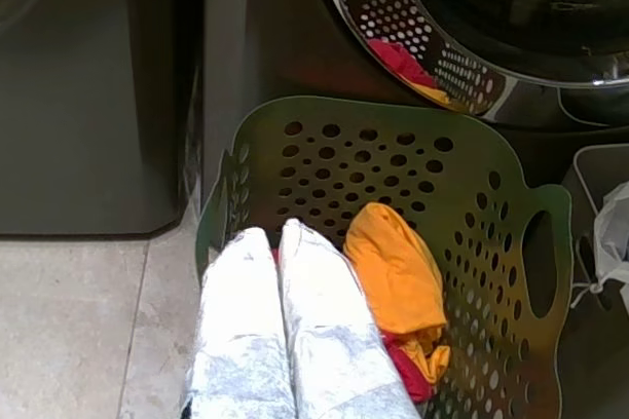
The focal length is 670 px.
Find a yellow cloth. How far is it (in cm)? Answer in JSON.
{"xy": [389, 254], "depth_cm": 74.2}
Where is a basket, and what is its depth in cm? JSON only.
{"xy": [325, 156], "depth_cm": 72.1}
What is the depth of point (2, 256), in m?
0.915
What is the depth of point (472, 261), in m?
0.693
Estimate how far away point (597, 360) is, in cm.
61.6
